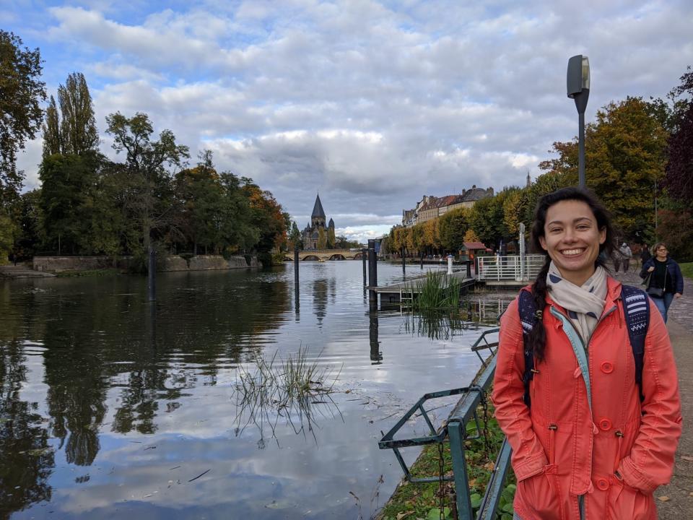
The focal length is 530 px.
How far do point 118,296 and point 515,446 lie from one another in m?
25.7

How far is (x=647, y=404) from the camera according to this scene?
1.81m

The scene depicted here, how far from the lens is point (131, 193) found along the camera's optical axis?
50031 millimetres

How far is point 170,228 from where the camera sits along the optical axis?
54.2 m

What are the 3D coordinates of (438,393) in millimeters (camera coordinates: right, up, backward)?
(490, -714, -2834)

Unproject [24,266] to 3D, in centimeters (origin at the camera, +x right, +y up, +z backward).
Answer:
(-3069, -59, -5075)

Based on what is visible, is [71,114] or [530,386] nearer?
[530,386]

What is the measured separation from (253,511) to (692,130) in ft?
58.0

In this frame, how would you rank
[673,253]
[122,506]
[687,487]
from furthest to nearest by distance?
[673,253]
[122,506]
[687,487]

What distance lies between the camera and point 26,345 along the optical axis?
1184cm

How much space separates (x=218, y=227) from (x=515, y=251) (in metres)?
34.5

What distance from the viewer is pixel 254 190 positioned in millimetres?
75938

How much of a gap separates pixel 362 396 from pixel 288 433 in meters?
1.65

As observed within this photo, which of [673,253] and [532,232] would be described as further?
[673,253]

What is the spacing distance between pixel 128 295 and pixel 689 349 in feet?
76.3

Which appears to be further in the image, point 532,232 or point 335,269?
point 335,269

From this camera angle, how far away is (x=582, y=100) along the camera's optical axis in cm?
693

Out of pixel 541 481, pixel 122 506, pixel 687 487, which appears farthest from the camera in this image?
pixel 122 506

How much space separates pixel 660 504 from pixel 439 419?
308 centimetres

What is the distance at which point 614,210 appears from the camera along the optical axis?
103 ft

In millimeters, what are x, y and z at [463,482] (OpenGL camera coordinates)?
(473, -899, -2146)

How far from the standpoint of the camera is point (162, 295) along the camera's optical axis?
25.6 metres

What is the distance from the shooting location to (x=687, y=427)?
15.0 ft
